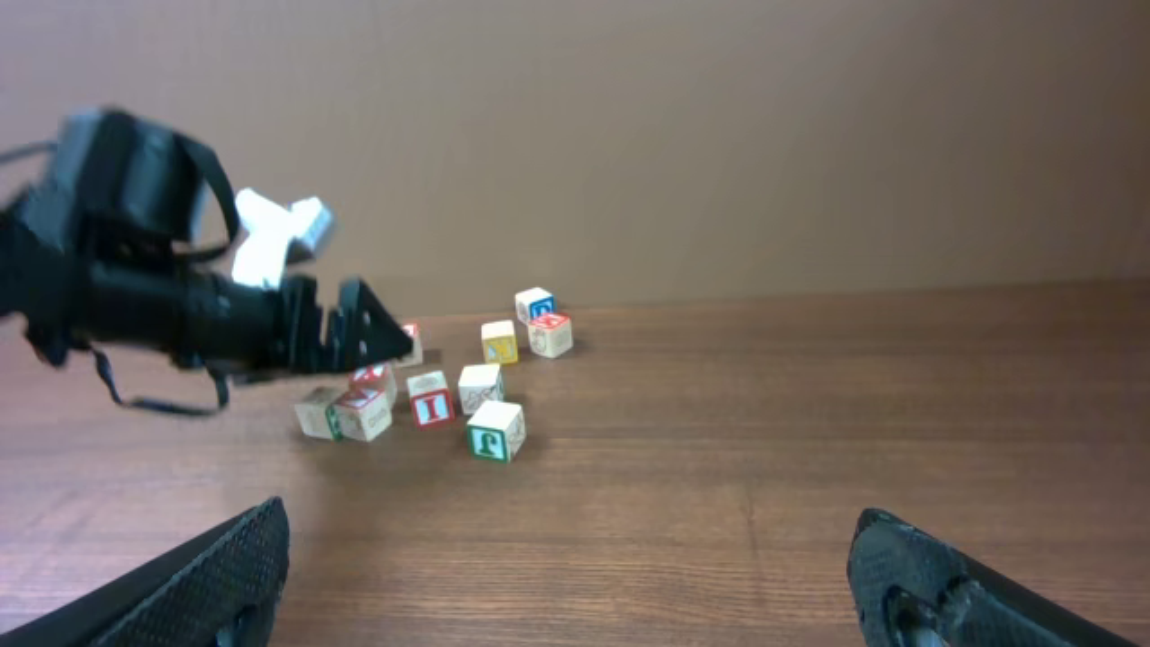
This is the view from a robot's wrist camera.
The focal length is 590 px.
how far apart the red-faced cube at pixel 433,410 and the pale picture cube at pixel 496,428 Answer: My estimate is 3.3 inches.
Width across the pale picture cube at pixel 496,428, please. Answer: It measures about 1.6 inches.
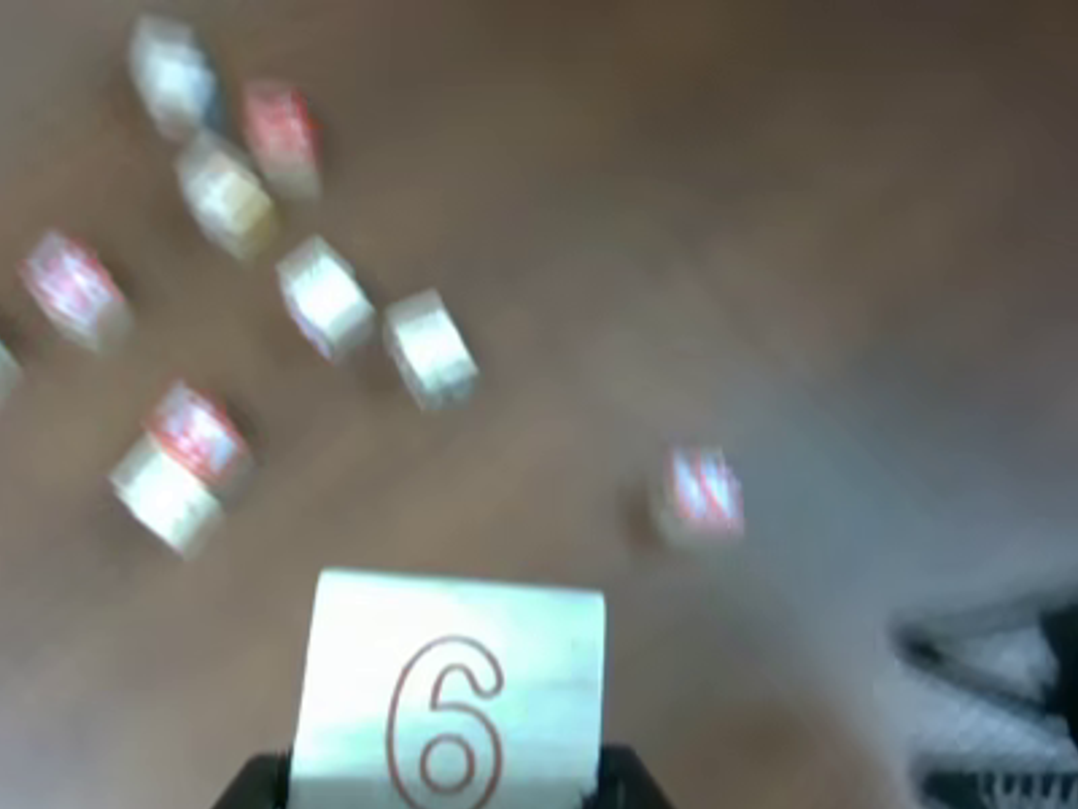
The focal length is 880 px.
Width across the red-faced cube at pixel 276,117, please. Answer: It measures about 1.4 inches.
